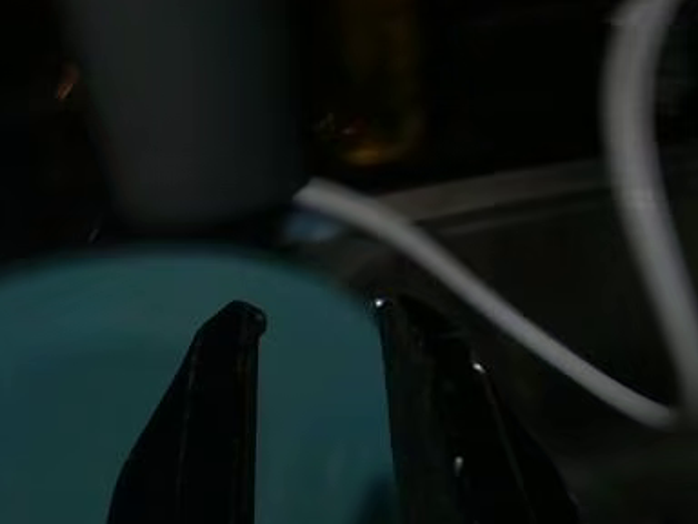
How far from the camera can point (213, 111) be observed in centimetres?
36.0

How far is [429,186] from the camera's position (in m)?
0.44

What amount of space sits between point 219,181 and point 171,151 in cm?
2.8

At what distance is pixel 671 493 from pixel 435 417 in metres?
0.47

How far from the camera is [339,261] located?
418mm

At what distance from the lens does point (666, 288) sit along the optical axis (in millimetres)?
284

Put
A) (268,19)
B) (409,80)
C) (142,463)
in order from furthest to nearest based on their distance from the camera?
(409,80) > (268,19) > (142,463)

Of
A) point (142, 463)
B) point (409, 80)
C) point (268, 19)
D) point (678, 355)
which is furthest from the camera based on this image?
point (409, 80)

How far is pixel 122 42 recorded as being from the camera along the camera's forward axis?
34.0cm

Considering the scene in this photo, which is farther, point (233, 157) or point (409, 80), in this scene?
point (409, 80)

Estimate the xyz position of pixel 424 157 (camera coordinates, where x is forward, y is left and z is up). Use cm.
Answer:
(45.2, -4.5, 6.4)

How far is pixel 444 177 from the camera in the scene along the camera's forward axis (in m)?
0.45

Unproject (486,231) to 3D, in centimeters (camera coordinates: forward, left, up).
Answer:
(43.5, -7.8, 1.8)

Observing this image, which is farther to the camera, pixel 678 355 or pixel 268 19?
pixel 268 19

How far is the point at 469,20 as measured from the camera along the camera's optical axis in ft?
1.65

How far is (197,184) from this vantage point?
1.229ft

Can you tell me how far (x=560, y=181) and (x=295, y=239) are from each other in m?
0.16

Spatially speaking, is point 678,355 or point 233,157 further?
point 233,157

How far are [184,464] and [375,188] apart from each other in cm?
37.1

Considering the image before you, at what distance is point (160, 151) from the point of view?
1.203ft

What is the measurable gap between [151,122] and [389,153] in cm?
15.0

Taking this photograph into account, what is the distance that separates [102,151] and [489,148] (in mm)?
232

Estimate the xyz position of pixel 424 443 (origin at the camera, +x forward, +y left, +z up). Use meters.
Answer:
(0.085, -0.008, -0.020)
